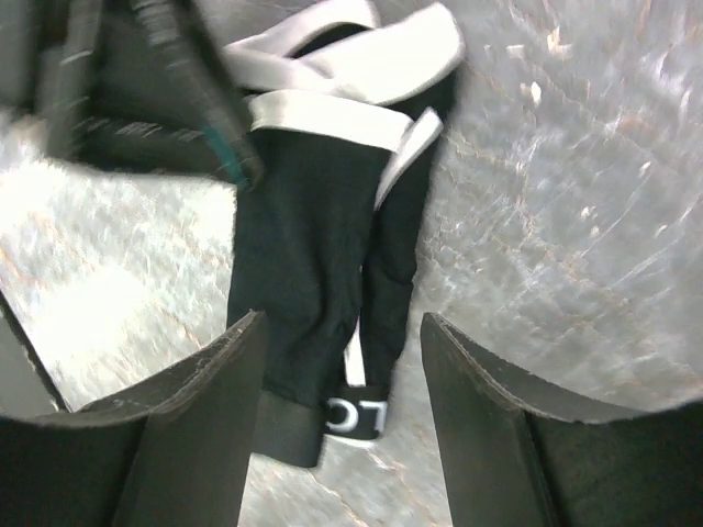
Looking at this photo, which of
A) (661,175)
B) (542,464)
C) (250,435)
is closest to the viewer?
(542,464)

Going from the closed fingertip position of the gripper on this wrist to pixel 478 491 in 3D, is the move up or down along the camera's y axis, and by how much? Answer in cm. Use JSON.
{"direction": "down", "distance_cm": 2.5}

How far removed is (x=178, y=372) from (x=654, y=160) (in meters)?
0.225

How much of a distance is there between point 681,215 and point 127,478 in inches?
9.58

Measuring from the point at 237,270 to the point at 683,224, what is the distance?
221 mm

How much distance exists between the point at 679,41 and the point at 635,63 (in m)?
0.019

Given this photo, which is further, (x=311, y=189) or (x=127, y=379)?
(x=127, y=379)

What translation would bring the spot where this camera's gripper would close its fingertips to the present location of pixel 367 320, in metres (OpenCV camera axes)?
(0.011, 0.008, 0.077)

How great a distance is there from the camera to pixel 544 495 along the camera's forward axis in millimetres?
62

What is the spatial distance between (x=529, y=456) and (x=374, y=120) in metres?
0.177

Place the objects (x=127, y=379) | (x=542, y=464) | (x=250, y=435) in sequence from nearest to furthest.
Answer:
(x=542, y=464)
(x=250, y=435)
(x=127, y=379)

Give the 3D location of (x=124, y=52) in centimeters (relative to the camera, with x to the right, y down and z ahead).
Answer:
(-7.7, -7.3, 14.5)

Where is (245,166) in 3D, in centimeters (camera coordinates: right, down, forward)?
(-4.7, -4.5, 19.6)

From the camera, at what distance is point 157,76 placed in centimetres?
15.5

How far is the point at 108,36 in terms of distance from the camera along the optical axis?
0.461ft

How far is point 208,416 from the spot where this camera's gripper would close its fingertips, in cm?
6.9

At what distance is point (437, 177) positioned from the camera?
0.736 ft

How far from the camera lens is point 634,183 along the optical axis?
20.5cm

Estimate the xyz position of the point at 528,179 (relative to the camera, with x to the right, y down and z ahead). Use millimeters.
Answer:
(90, -43, 215)

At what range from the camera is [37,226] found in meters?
0.282

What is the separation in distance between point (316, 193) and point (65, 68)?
0.111 metres

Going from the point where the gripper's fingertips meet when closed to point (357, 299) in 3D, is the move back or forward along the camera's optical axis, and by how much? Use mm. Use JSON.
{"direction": "forward", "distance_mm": 68}

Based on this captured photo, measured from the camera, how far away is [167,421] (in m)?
0.067

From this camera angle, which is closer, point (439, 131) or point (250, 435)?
point (250, 435)

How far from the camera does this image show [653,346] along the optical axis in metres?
0.211

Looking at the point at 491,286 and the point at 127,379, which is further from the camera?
the point at 127,379

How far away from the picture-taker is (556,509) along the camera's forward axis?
0.060 meters
